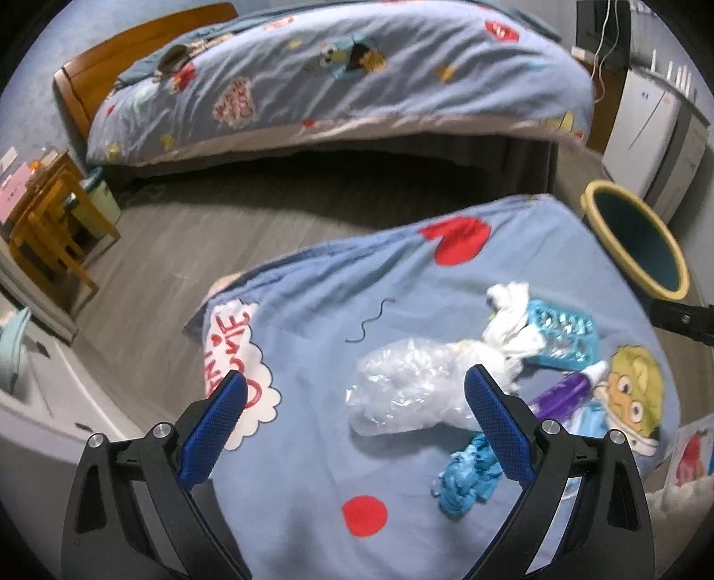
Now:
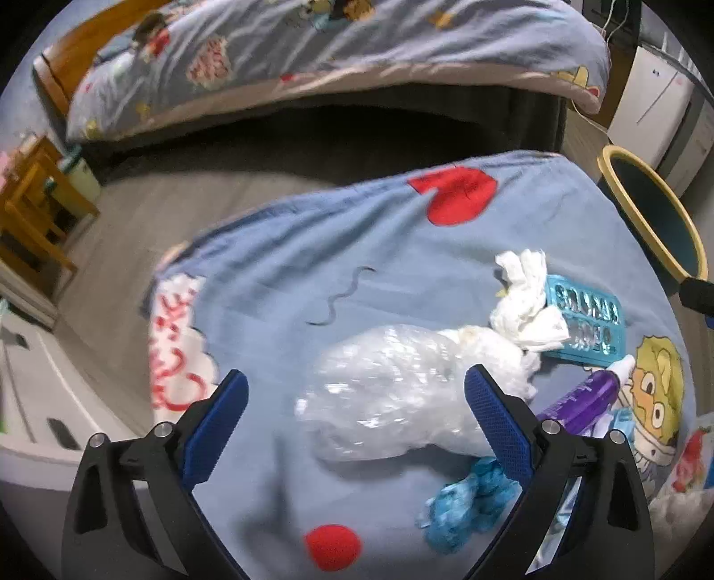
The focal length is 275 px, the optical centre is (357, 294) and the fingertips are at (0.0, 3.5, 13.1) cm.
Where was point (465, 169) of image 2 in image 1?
[464, 219]
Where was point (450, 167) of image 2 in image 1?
[453, 217]
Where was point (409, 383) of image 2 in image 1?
[424, 375]
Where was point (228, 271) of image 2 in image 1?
[281, 299]
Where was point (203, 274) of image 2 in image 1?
[256, 300]
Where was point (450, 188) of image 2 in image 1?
[453, 234]
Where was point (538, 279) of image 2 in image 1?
[521, 305]
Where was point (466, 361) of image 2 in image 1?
[464, 363]
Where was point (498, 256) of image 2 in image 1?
[489, 289]
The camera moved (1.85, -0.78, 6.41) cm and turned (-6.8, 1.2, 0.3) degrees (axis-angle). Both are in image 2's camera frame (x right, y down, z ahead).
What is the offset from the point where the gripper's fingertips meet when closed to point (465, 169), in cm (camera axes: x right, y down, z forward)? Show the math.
Same point in image 1: (464, 219)
Lens distortion: too large to triangulate
Estimated depth ≈ 23.1 cm
Right of the camera ≈ 10.4 cm
Down from the camera ≈ -12.1 cm
From the fingertips = (right, down, depth) - fingertips = (10.4, -12.1, 23.1) - (0.0, 3.5, 13.1) = (10.4, -15.6, 10.0) cm
If I closed now, would that point be between the fingertips? no
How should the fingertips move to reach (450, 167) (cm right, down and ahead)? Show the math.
Same point in image 1: (453, 217)
Lens distortion: too large to triangulate
Estimated depth ≈ 23.4 cm
Right of the camera ≈ 9.0 cm
Down from the camera ≈ -12.2 cm
From the fingertips = (right, down, depth) - fingertips = (9.0, -12.2, 23.4) - (0.0, 3.5, 13.1) = (9.0, -15.7, 10.3) cm
If I closed now, would that point be between the fingertips? no
